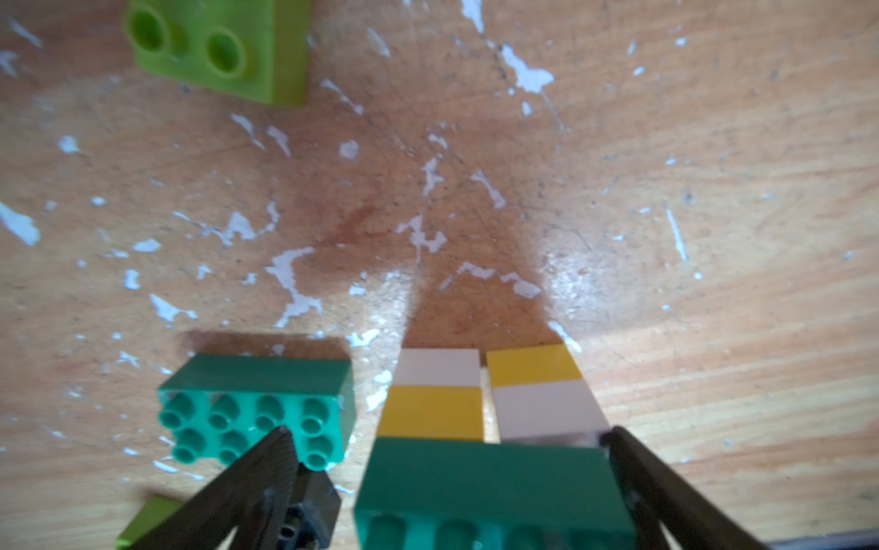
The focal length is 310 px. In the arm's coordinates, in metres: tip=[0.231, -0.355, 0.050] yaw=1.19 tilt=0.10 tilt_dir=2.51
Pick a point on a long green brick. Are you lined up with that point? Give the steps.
Long green brick: pixel (447, 495)
Going straight down, the gripper lands at: (442, 366)
Error right in the picture ≈ 0.000 m
Error up in the picture ≈ 0.011 m, after correcting for the viewing angle (in raw pixels, the point is below the landing spot)
Picture right, in the arm's axes = (cos(yaw), sin(yaw)) = (cos(1.19), sin(1.19)) = (0.372, 0.928)
Picture up, in the arm's axes = (-sin(yaw), cos(yaw)) = (-0.928, 0.372)
Move = error right × picture right + error up × picture up = 0.000 × (0.372, 0.928) + 0.011 × (-0.928, 0.372) = (-0.010, 0.004) m
Goal = tip + move = (0.231, -0.355) + (-0.010, 0.004) = (0.221, -0.351) m
Distance to move = √((-0.010)² + 0.004²) = 0.011 m
Lined up (within 0.02 m)? 0.011 < 0.02, so yes
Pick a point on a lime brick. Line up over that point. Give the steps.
Lime brick: pixel (230, 46)
Going straight down, the gripper lands at: (442, 366)
Error right in the picture ≈ -0.049 m
Error up in the picture ≈ 0.101 m
Picture right, in the arm's axes = (cos(yaw), sin(yaw)) = (cos(1.19), sin(1.19)) = (0.372, 0.928)
Picture up, in the arm's axes = (-sin(yaw), cos(yaw)) = (-0.928, 0.372)
Move = error right × picture right + error up × picture up = -0.049 × (0.372, 0.928) + 0.101 × (-0.928, 0.372) = (-0.112, -0.008) m
Goal = tip + move = (0.231, -0.355) + (-0.112, -0.008) = (0.119, -0.363) m
Distance to move = √((-0.112)² + (-0.008)²) = 0.112 m
Lined up before the move (within 0.02 m)? 0.112 ≥ 0.02, so no
